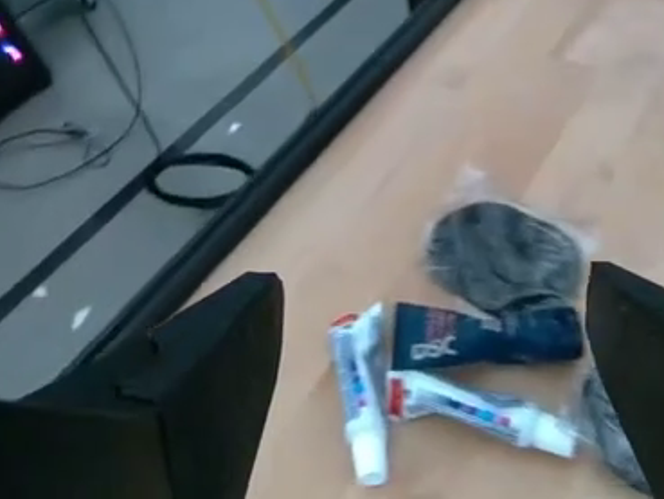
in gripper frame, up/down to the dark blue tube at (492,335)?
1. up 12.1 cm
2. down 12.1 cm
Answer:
2. down 12.1 cm
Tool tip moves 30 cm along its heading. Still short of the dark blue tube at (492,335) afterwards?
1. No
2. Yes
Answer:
1. No
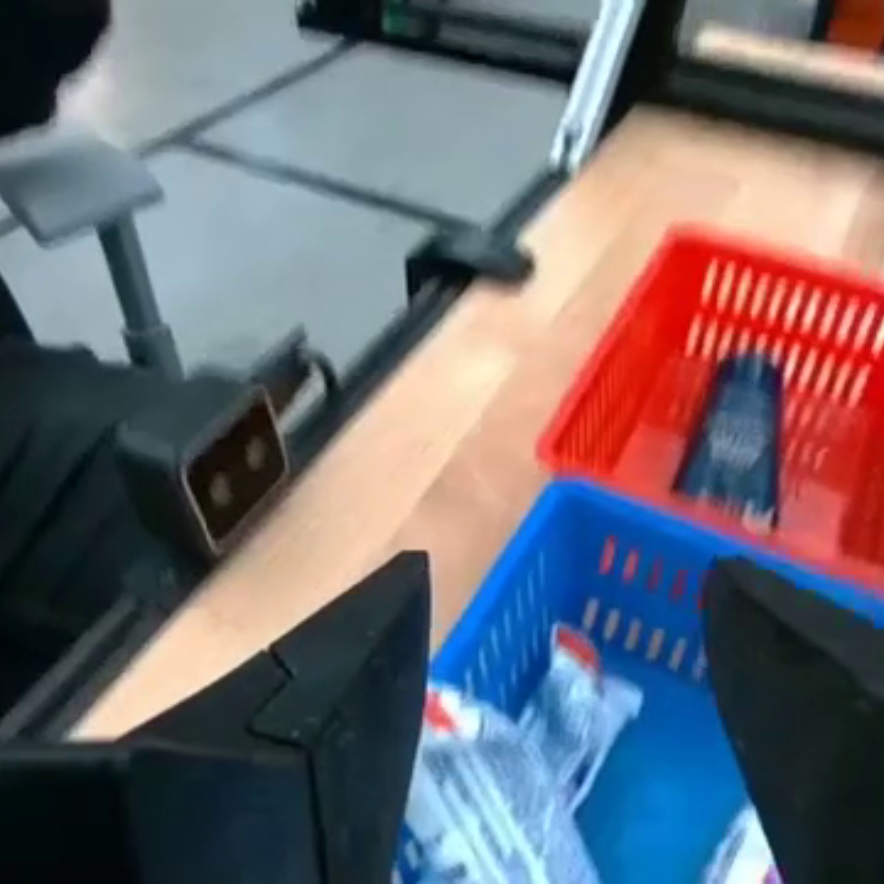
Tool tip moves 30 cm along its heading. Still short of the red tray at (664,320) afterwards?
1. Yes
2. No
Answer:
2. No
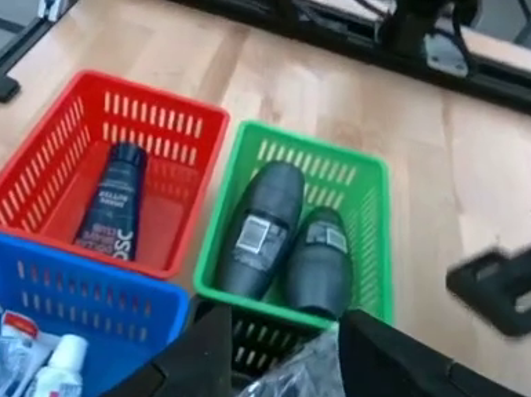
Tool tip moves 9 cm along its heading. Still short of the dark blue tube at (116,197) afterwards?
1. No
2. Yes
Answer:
2. Yes
